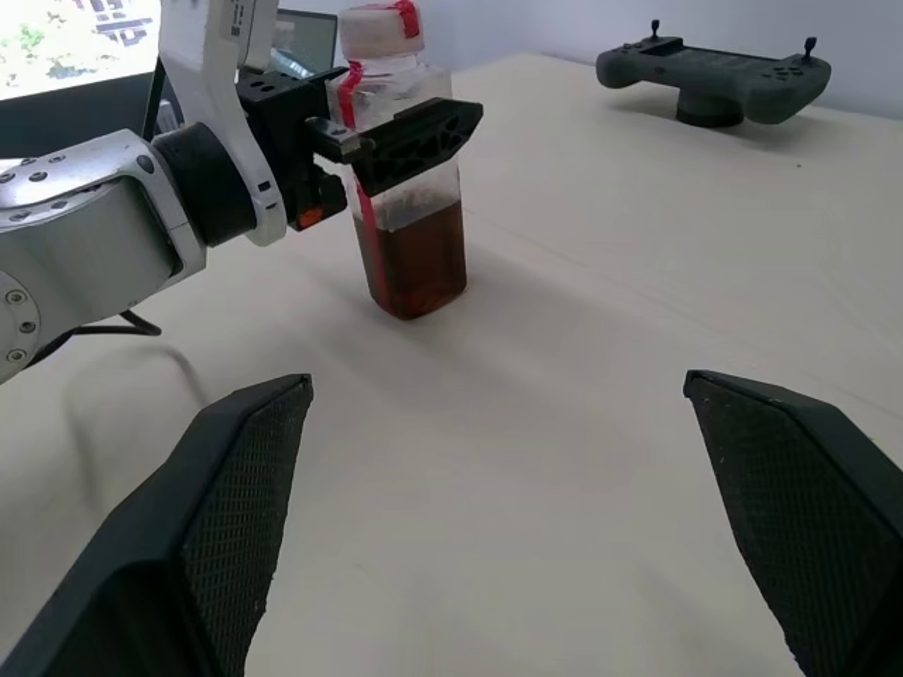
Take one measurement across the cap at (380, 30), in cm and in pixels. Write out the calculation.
True span ≈ 3.8 cm
Edge pixels: (341, 36), (419, 25)
Span in pixels = sqrt((419 - 341)^2 + (36 - 25)^2) = 79 px
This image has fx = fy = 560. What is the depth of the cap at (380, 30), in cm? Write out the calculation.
Depth = focal length * true span / span in pixels = 560 * 3.8 / 79 = 26.9 cm
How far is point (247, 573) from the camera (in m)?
0.07
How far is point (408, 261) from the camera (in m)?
0.32
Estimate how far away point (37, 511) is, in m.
0.25
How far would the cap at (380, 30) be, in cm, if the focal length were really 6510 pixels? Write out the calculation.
Depth = focal length * true span / span in pixels = 6510 * 3.8 / 79 = 313.1 cm
